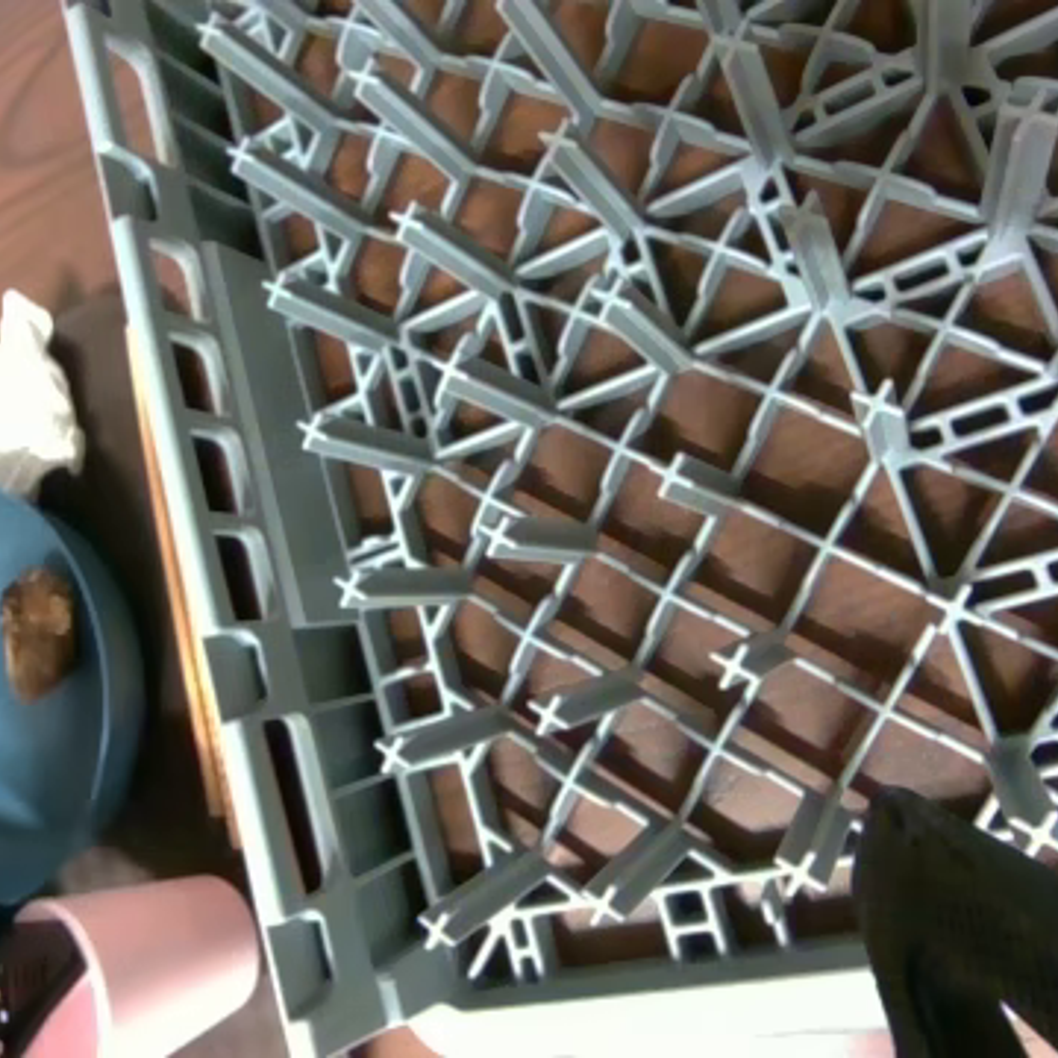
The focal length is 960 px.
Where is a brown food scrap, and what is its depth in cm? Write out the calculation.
Pixel: (39, 601)
Endpoints: (38, 568), (38, 697)
Size in pixels = 697 - 568 = 129 px
Physical size ≈ 6.4 cm
Distance = focal length * physical size / size in pixels = 960 * 6.4 / 129 = 47.6 cm
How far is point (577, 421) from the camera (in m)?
0.349
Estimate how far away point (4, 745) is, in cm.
50.1
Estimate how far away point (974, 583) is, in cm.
28.7
